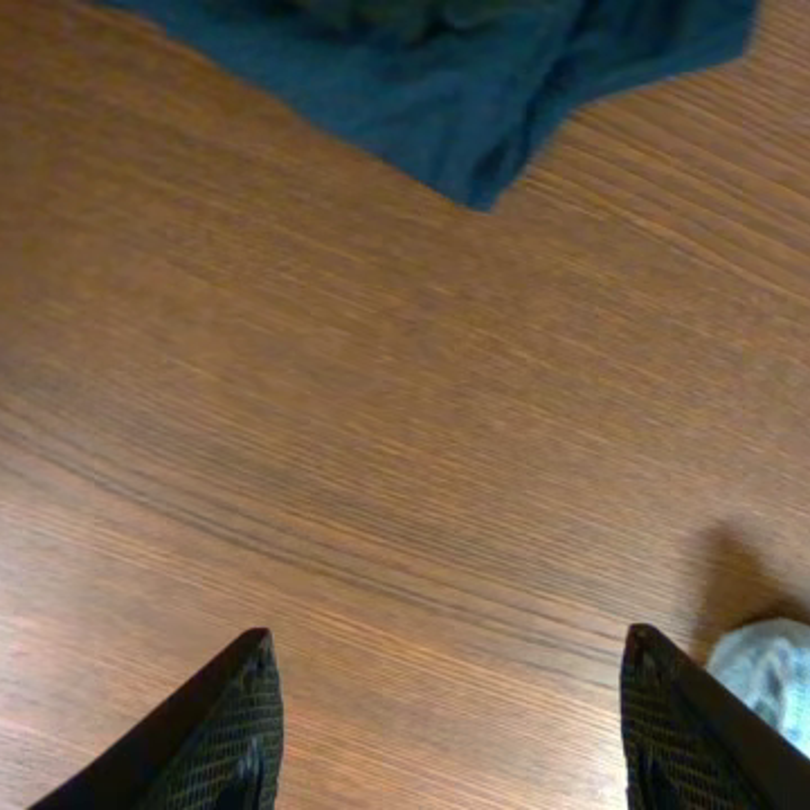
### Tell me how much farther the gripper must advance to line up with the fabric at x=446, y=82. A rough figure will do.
6 in

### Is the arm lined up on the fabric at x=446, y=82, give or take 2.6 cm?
No

